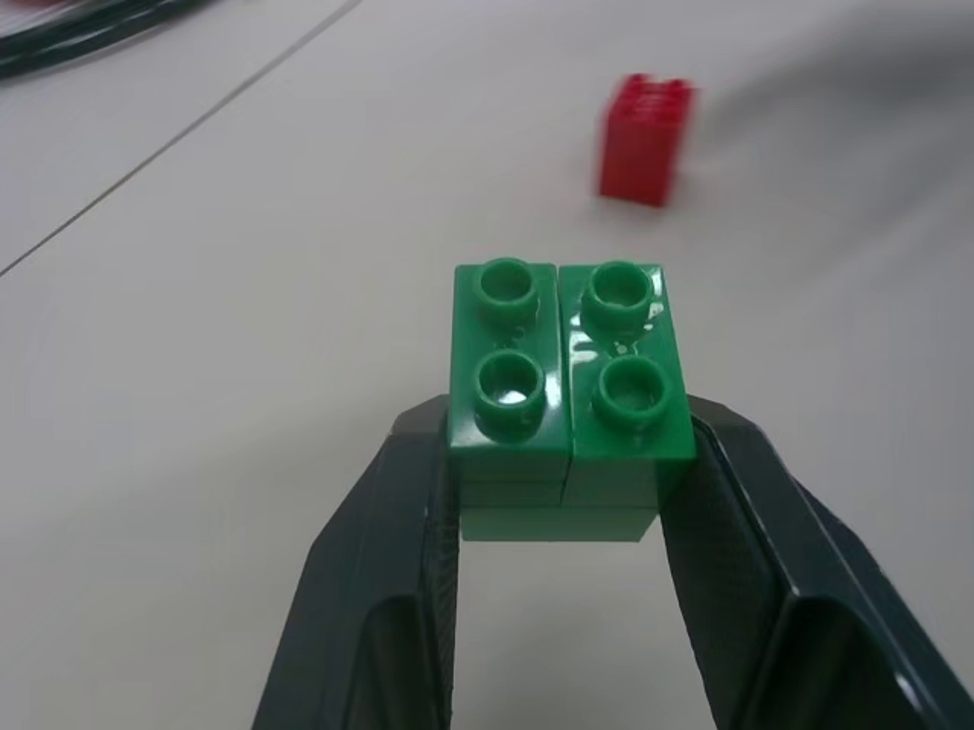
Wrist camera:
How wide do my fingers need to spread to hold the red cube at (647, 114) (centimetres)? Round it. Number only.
3

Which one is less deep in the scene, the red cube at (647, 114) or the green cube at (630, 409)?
green cube

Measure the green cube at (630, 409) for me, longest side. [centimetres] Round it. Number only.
4

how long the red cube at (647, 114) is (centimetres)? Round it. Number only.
4

